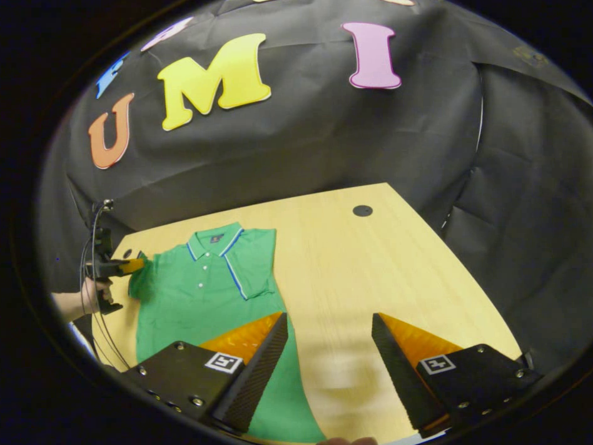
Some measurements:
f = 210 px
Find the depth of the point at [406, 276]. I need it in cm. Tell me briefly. Around 31.5 cm.
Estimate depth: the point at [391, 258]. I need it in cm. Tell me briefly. 36.1 cm or so.
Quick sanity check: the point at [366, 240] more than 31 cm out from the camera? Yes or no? yes
